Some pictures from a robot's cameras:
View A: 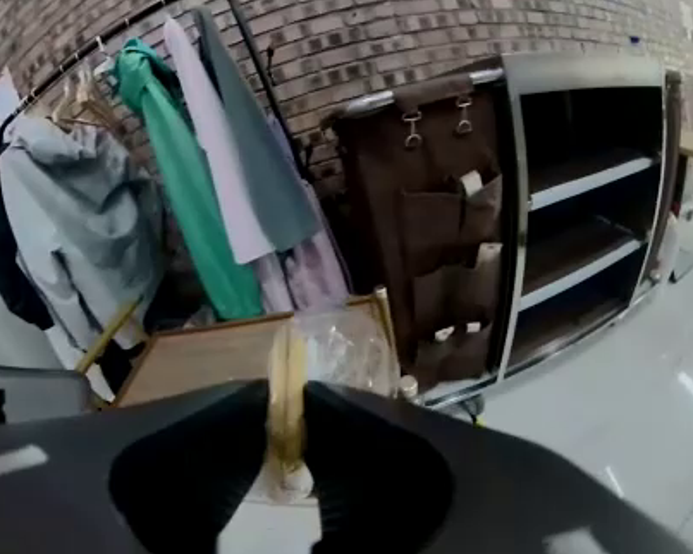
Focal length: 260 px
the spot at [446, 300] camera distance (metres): 0.632
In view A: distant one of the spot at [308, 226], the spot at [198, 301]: spot at [198, 301]
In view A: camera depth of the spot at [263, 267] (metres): 0.684
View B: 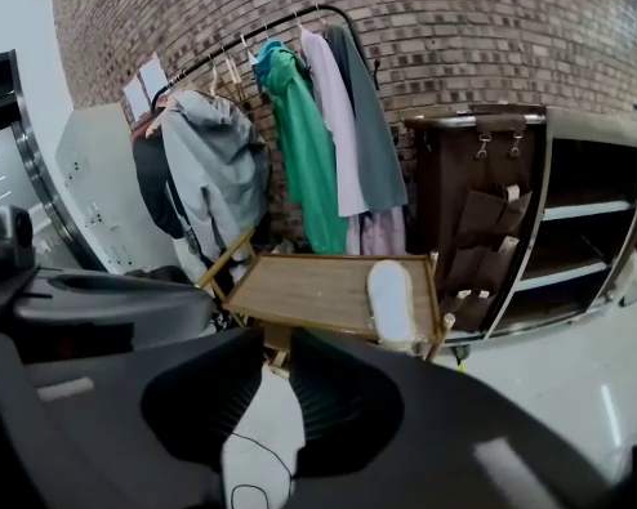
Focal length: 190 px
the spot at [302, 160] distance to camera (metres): 0.539
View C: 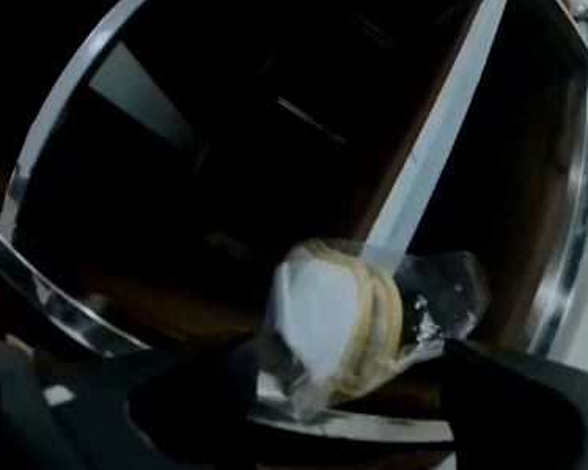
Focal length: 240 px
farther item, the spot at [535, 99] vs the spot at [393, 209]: spot at [535, 99]
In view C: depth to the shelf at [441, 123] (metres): 0.191
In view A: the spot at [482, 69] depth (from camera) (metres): 0.381
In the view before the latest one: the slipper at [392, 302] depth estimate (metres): 0.489
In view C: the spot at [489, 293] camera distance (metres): 0.299
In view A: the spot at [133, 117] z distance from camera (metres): 0.625
